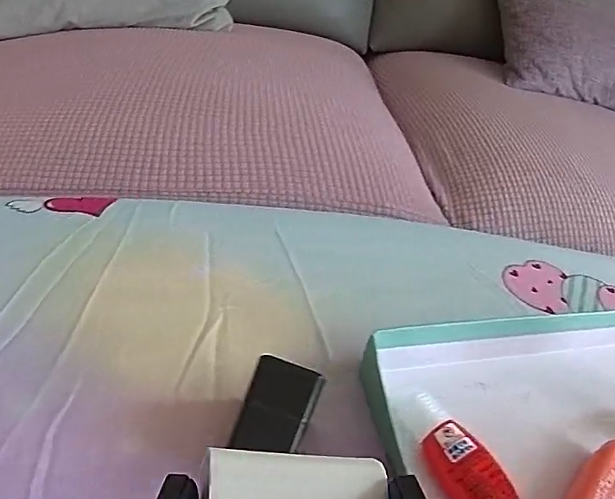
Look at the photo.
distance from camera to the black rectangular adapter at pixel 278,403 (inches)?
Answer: Maybe 8.2 in.
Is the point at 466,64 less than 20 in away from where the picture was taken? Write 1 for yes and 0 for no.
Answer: 0
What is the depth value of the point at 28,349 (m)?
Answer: The point at 28,349 sits about 0.249 m away.
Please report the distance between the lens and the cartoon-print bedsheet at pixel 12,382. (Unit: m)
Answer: Close to 0.231 m.
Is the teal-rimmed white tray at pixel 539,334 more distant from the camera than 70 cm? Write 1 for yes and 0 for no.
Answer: 0
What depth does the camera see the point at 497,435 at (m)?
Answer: 0.249 m, roughly.
